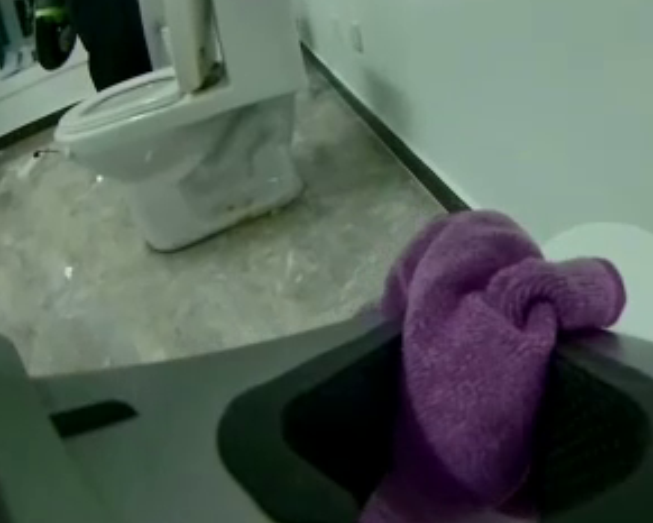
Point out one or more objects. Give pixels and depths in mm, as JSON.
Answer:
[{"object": "toilet", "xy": [194, 140], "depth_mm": 886}, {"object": "cloth", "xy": [483, 364], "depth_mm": 81}]

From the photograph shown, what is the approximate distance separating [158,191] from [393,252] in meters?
0.655

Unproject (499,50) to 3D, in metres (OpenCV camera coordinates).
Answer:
(0.274, -0.352, 0.446)

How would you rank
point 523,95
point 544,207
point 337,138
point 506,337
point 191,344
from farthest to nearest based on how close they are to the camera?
point 337,138 > point 191,344 > point 544,207 > point 523,95 > point 506,337

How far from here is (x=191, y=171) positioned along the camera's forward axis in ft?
3.131

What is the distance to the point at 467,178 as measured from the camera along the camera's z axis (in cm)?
74.8

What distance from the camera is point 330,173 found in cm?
115.7

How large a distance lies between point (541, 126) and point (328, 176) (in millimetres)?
790

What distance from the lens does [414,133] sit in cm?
93.2

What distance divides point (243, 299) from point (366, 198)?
44.2cm

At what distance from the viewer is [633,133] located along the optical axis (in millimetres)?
280

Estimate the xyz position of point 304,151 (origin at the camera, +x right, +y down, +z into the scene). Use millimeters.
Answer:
(-99, -403, 1290)

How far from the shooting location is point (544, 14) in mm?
320

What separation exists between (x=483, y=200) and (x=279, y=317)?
1.759 feet

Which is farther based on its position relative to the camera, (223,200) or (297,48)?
(223,200)

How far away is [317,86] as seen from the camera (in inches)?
67.72

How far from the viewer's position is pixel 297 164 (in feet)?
4.049

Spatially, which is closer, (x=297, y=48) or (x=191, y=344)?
(x=297, y=48)
